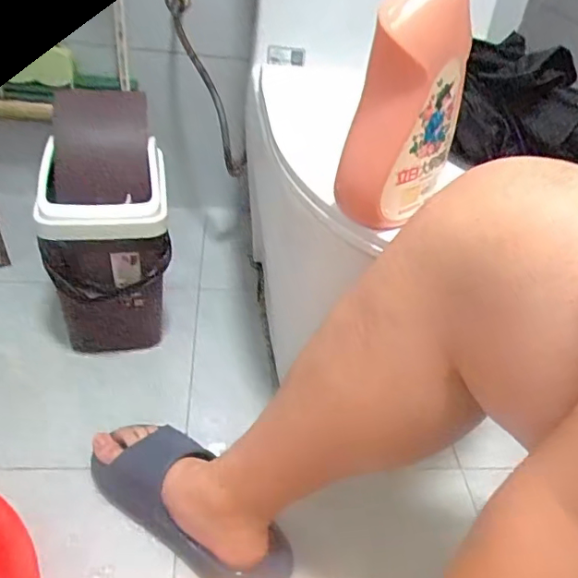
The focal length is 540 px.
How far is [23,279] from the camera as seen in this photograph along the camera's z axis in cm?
100.6

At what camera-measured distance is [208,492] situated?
0.596 metres

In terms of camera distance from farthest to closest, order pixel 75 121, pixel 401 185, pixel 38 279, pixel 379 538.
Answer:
1. pixel 38 279
2. pixel 75 121
3. pixel 379 538
4. pixel 401 185

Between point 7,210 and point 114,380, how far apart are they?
48.6cm

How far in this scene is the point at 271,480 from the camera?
1.744ft

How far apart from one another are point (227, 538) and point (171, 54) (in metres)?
0.858

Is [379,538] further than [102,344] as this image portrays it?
No

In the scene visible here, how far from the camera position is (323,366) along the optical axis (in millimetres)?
453

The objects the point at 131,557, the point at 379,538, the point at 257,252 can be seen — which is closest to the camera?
the point at 131,557

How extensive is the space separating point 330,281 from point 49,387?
0.495m

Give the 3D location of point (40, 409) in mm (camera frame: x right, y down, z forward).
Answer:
(-359, 174, 787)

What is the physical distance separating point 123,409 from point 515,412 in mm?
626

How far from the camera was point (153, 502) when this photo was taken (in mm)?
673

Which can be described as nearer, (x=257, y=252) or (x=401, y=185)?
(x=401, y=185)

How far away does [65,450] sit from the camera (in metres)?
0.745

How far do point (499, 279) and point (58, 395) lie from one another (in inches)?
27.28

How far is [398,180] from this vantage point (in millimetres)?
458

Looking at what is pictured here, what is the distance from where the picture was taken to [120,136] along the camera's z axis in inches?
35.73

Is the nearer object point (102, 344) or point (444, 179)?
point (444, 179)

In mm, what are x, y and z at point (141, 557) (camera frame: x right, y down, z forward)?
(-174, 318, 645)

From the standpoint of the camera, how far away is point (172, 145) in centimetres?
132.0

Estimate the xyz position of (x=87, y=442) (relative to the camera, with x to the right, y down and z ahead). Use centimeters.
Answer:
(-28.0, 21.3, 75.6)

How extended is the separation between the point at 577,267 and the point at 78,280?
662 mm
